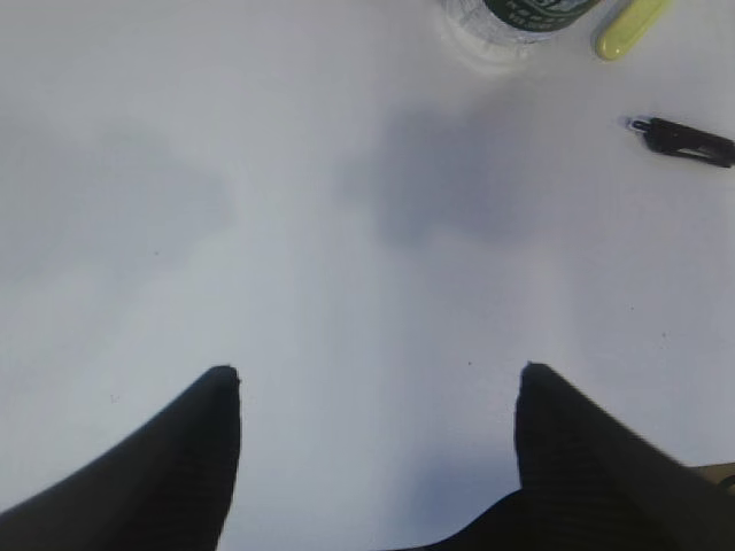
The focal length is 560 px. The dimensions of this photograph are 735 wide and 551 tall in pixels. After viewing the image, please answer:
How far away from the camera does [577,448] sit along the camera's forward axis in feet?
0.293

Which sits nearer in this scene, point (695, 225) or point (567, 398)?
point (567, 398)

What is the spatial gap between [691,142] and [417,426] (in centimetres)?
19.8

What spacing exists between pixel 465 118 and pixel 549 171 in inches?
1.98

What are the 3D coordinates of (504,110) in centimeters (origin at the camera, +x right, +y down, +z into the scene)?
(6.8, -7.2, 28.0)

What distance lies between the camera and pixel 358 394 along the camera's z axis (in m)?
0.273

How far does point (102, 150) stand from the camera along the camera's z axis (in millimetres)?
255

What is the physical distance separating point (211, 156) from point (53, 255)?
0.082m

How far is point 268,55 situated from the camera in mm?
264

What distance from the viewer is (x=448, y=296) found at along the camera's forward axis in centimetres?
27.8

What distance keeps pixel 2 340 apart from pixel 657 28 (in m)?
0.347

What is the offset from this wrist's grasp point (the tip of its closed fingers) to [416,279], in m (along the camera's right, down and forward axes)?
(0.021, -0.021, 0.156)

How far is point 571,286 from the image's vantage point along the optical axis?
0.287 metres

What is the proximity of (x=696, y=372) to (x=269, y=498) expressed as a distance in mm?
227

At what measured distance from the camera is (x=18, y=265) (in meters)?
0.251

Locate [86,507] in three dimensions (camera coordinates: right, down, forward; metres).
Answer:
(-0.035, 0.031, 0.070)

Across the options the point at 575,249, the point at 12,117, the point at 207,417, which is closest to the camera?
the point at 207,417

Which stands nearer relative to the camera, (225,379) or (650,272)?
(225,379)

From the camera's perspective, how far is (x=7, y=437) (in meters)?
0.252

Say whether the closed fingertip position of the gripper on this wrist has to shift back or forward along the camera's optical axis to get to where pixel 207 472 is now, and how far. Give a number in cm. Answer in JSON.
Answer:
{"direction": "back", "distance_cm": 2.1}

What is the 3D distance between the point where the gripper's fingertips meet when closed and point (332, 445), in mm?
164

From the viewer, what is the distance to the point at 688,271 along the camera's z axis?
0.971 feet

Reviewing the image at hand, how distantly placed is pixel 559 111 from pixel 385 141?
9.0 cm

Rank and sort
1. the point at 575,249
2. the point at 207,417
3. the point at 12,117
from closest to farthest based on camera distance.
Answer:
the point at 207,417, the point at 12,117, the point at 575,249

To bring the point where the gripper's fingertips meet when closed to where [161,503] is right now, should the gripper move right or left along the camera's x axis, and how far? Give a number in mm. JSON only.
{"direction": "left", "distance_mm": 31}

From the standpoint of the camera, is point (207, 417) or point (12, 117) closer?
point (207, 417)

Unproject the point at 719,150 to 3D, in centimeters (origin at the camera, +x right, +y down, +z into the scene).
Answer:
(17.9, -5.4, 29.0)
